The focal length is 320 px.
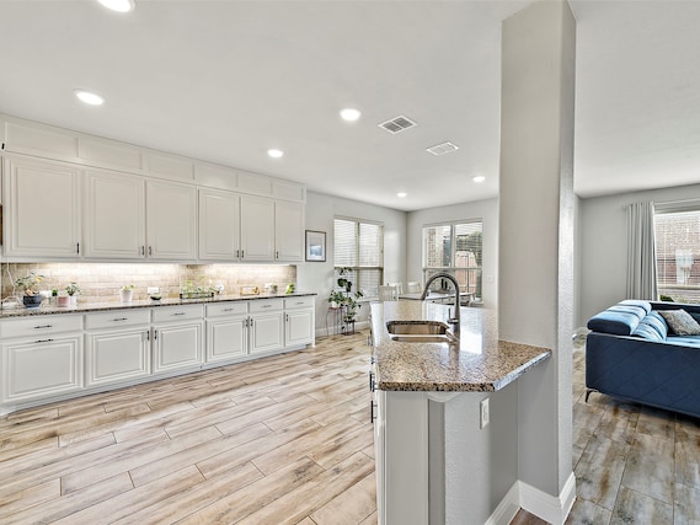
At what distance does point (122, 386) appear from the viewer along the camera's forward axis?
3588mm

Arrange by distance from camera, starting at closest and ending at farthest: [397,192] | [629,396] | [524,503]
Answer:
[524,503] → [629,396] → [397,192]

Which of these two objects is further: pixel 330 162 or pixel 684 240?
pixel 684 240

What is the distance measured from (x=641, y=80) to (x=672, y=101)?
56cm

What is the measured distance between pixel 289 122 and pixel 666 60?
113 inches

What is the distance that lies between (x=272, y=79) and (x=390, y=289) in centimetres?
444

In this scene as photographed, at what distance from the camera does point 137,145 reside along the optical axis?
151 inches

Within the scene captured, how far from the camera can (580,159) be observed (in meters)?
3.94

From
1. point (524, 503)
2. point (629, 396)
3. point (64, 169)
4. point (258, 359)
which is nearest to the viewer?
point (524, 503)

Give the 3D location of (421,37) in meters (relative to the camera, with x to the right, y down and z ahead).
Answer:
(0.43, -1.35, 1.92)

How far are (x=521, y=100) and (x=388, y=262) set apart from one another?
5893 mm

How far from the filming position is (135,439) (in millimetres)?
2568

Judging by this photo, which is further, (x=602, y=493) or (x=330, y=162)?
(x=330, y=162)

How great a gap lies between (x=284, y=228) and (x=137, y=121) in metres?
2.36

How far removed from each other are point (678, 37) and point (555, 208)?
56.2 inches

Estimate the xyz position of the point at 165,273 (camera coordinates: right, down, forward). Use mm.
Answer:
(-2377, 143, 4338)

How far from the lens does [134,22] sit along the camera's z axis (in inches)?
75.7

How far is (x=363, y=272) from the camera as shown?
710 cm

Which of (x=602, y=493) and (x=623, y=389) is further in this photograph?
(x=623, y=389)

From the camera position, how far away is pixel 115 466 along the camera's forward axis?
7.35ft

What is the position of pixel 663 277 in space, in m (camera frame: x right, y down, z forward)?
(5.39, 0.25, 5.28)

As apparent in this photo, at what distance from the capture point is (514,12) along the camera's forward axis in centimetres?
170

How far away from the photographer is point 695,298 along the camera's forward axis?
500cm
